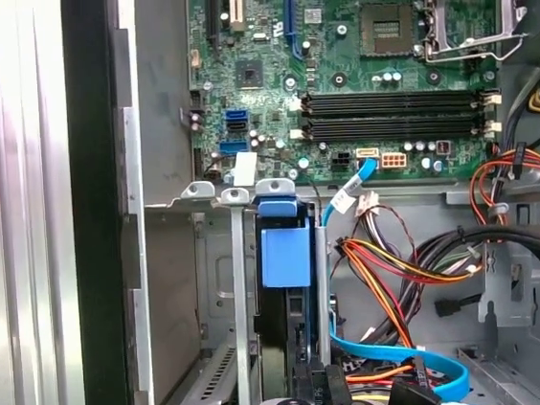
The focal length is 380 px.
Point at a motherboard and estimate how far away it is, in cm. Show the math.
Pixel: (320, 86)
Opposite edges: (191, 91), (494, 91)
Size in pixels = 494 − 191 = 303 px
Physical size ≈ 23.5 cm
Distance from the camera = focal length × physical size ÷ size in pixels = 380 × 23.5 ÷ 303 = 29.5 cm
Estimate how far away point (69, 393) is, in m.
0.339
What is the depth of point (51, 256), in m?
0.333
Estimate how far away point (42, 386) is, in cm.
33.8
